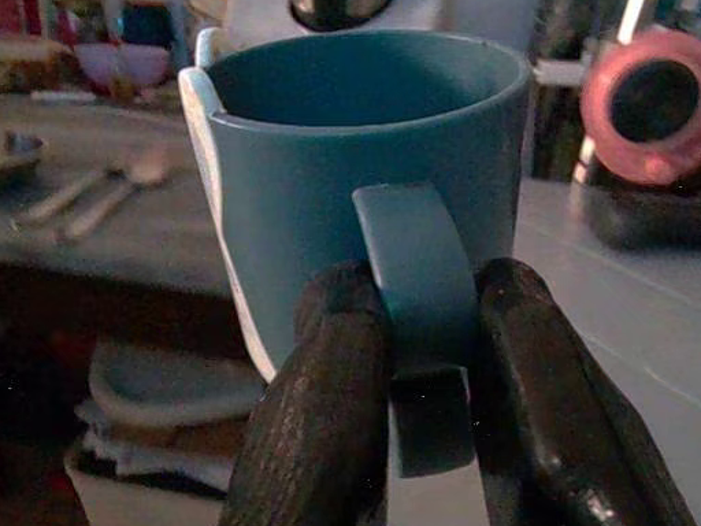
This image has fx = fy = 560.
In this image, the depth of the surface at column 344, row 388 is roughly 6.4 centimetres.
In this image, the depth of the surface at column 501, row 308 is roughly 7.6 centimetres.
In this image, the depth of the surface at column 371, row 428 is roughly 6.2 centimetres.
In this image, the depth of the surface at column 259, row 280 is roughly 12.0 centimetres.
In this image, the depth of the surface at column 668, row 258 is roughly 39.3 centimetres.
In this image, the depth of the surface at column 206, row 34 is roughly 14.9 centimetres.
